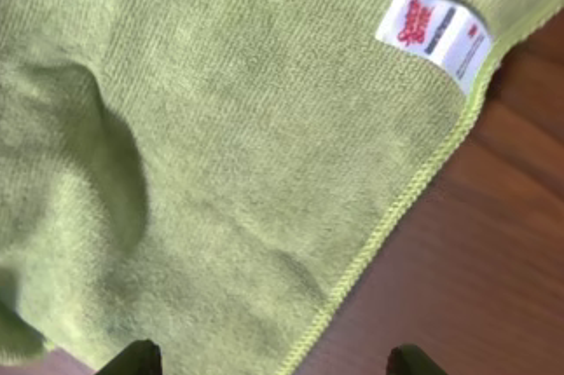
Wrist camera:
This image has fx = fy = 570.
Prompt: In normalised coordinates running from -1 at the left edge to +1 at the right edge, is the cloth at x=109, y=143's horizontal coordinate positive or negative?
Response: negative

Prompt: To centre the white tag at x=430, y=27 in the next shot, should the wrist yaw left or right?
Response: right

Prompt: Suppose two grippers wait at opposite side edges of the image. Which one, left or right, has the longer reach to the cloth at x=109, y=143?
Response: right

